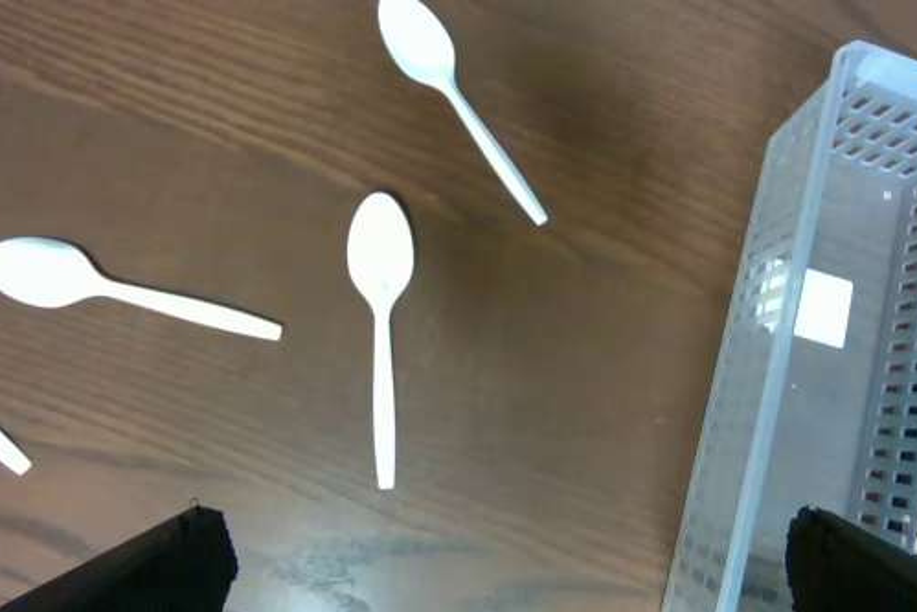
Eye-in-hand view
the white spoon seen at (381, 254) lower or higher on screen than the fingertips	Higher.
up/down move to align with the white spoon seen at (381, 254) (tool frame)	1.6 inches down.
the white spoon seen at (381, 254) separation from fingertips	10.8 inches.
